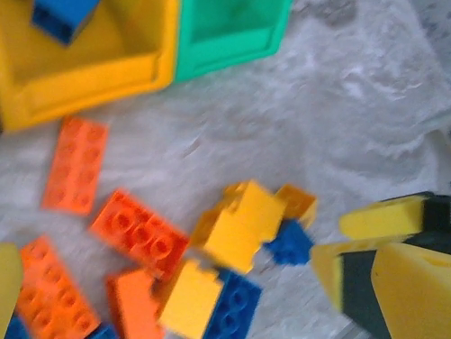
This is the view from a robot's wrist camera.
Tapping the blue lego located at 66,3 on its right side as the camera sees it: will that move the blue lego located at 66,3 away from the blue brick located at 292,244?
Yes.
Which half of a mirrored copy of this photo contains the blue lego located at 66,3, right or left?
Right.
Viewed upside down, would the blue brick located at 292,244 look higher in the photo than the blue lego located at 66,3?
Yes.
